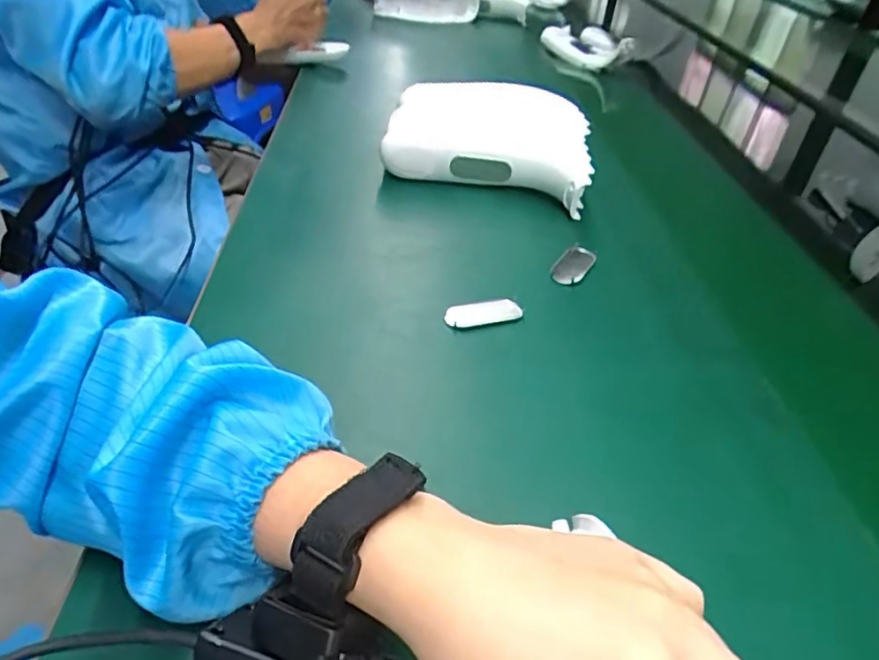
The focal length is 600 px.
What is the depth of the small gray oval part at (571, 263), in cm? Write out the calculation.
Edge pixels: (586, 248), (558, 284)
Real size ≈ 3.7 cm
Size in pixels = √((586 - 558)² + (284 - 248)²) = 46 px
Distance from the camera = focal length × real size / size in pixels = 600 × 3.7 / 46 = 48.3 cm
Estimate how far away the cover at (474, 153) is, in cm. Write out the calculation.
Edge pixels: (388, 121), (594, 171)
Real size ≈ 23.5 cm
Size in pixels = √((594 - 388)² + (171 - 121)²) = 212 px
Distance from the camera = focal length × real size / size in pixels = 600 × 23.5 / 212 = 66.5 cm
